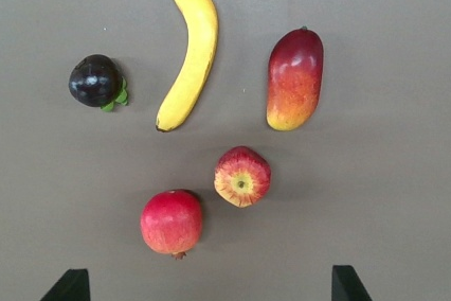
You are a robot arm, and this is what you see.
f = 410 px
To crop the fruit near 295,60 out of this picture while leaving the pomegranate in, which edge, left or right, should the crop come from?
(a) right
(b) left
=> a
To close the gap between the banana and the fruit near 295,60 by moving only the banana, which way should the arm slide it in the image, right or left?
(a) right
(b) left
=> a
